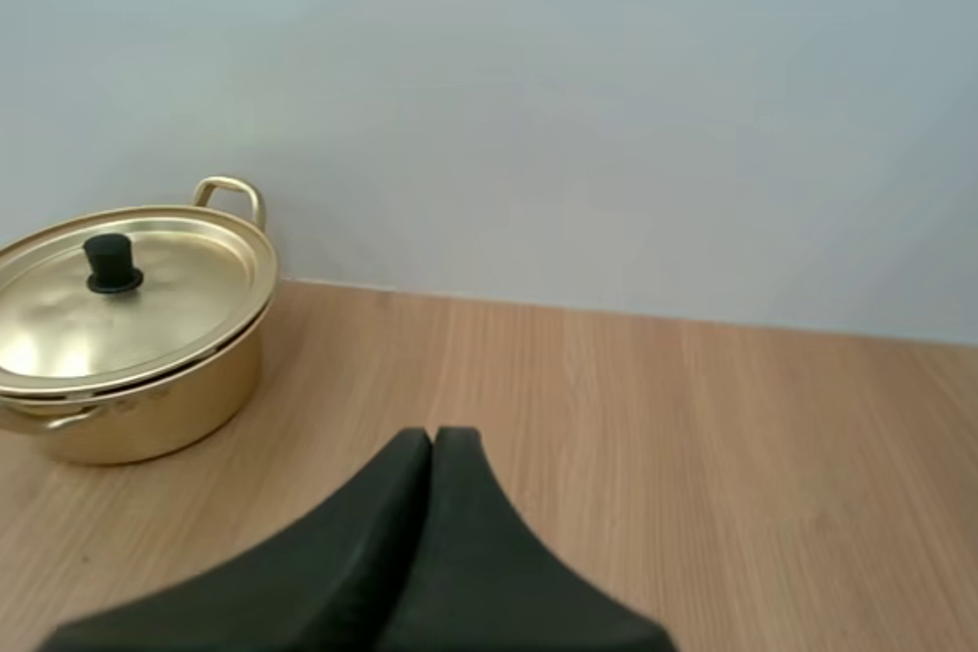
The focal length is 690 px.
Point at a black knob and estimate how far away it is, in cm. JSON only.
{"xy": [106, 250], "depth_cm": 35.5}
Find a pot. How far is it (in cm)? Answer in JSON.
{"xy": [103, 338], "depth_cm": 33.6}
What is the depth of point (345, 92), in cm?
42.2
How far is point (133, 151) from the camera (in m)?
0.458
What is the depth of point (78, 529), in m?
0.331
